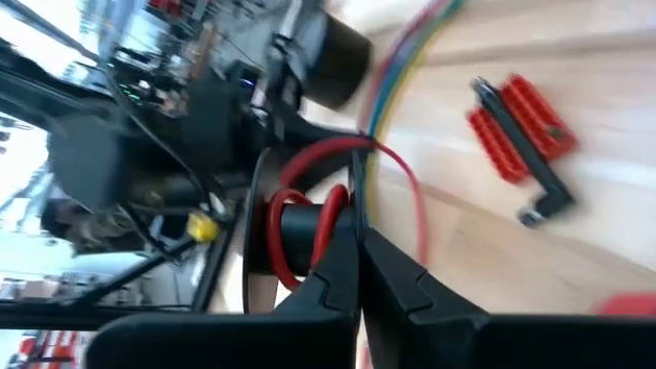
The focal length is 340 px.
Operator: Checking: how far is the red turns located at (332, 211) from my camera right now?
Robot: 4.5 inches
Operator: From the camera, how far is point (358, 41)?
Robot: 16.2 inches
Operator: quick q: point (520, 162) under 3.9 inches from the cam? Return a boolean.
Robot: False
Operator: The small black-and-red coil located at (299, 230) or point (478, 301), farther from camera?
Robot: Point (478, 301)
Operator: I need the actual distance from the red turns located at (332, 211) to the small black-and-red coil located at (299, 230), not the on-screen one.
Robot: 0.5 inches
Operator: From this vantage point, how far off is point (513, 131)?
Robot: 8.5 inches
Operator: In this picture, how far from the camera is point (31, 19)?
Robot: 150.5 inches
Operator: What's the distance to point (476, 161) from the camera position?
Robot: 10.1 inches
